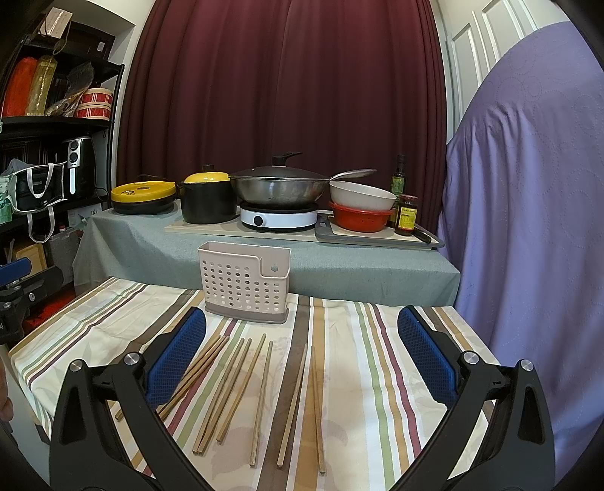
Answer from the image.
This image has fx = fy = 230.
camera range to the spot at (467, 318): 0.56 m
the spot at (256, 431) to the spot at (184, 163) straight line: 1.19 m
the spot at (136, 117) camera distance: 0.91 m
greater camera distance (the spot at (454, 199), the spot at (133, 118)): the spot at (133, 118)
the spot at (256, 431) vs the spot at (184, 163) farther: the spot at (184, 163)
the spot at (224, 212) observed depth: 0.77 m
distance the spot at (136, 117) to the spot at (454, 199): 1.63 m
